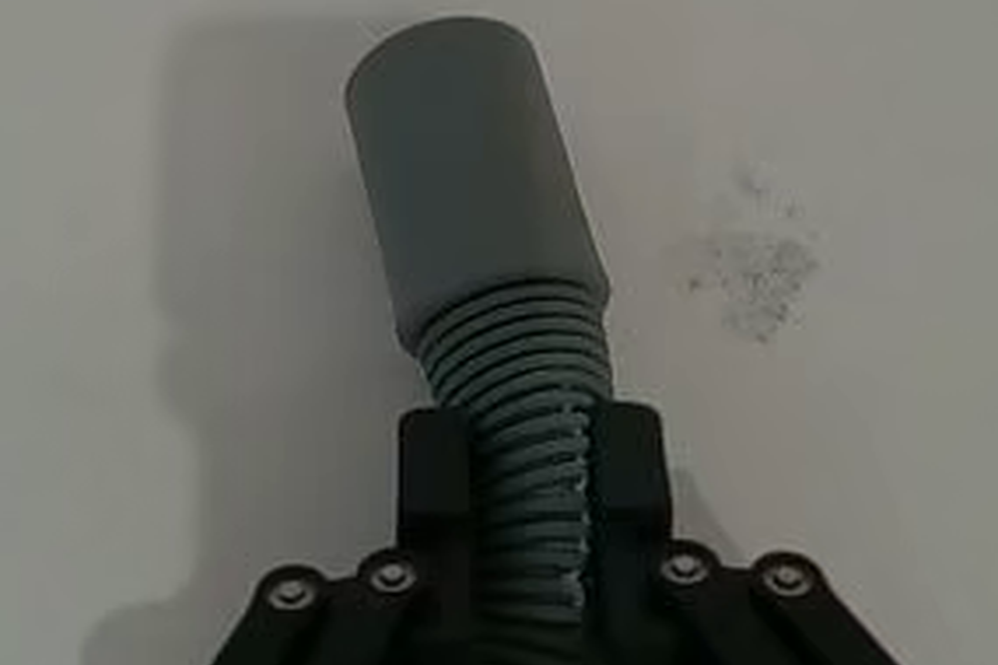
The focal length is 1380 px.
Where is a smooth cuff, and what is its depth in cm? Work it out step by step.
Pixel: (470, 176)
Opposite edges: (369, 200), (561, 147)
Size in pixels = sqrt((561 - 369)^2 + (200 - 147)^2) = 199 px
True size ≈ 2.7 cm
Depth = focal length * true size / size in pixels = 1380 * 2.7 / 199 = 18.7 cm
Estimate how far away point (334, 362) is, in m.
0.21
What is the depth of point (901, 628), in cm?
19.9
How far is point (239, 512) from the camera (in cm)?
20.3
